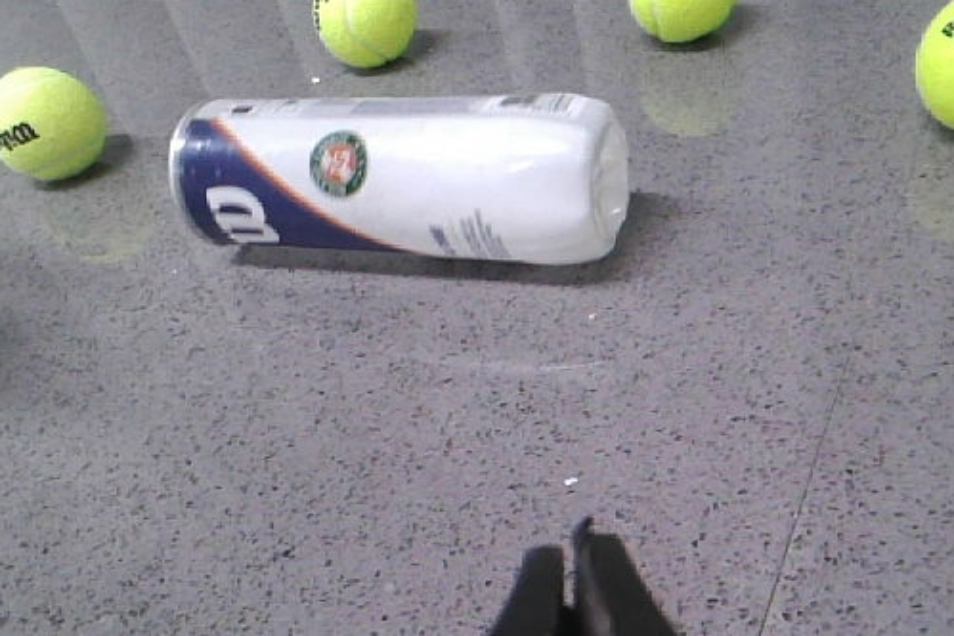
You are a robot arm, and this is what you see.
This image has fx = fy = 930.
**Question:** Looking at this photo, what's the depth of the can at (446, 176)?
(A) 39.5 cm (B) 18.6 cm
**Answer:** A

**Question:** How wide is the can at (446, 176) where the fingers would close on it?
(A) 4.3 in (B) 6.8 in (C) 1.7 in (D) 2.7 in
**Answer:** D

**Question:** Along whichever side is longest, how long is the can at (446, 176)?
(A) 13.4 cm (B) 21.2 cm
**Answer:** B

